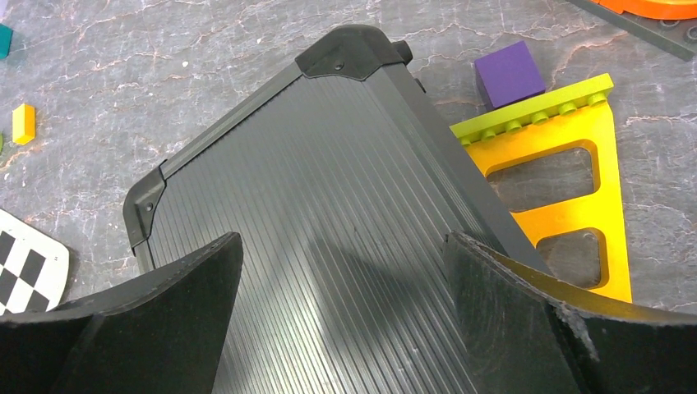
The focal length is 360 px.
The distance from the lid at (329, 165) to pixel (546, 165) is 0.150 m.
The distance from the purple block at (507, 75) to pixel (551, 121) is 0.040 m.
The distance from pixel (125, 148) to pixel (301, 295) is 0.337 m.
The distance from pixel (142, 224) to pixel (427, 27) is 0.258 m.
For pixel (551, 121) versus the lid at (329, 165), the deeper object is pixel (551, 121).
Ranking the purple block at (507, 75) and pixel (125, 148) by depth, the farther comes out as pixel (125, 148).
